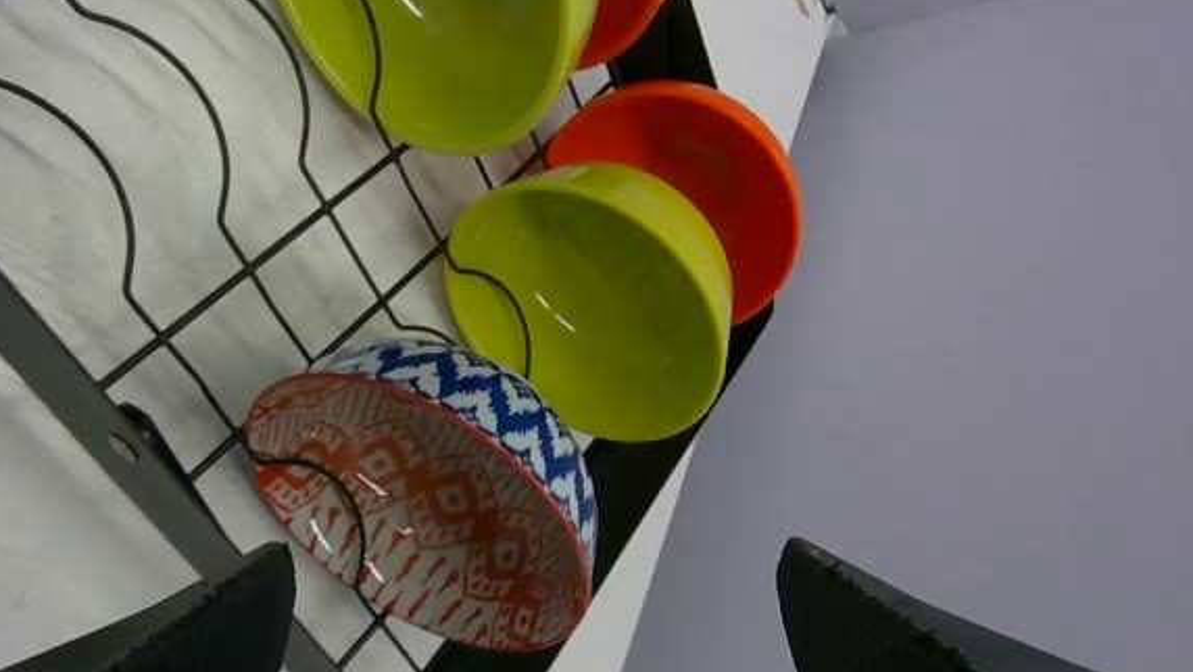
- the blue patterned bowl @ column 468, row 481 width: 10.8 centimetres
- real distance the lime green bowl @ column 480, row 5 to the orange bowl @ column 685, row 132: 10.0 centimetres
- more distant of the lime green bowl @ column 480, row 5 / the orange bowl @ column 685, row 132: the orange bowl
